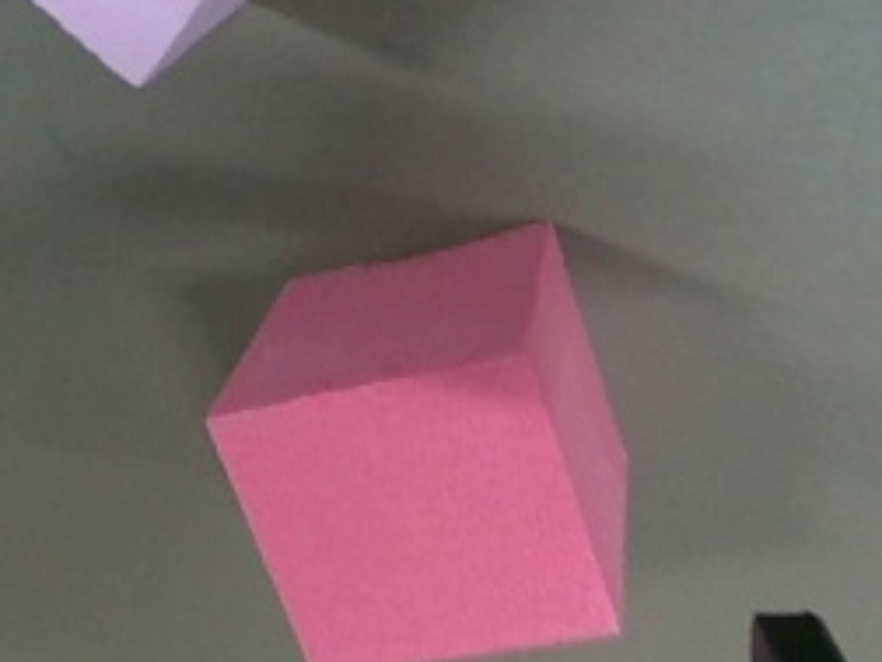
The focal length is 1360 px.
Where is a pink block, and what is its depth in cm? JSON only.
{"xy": [418, 439], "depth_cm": 23.4}
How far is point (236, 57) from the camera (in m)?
0.280
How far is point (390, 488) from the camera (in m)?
0.238
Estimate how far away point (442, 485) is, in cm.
23.6
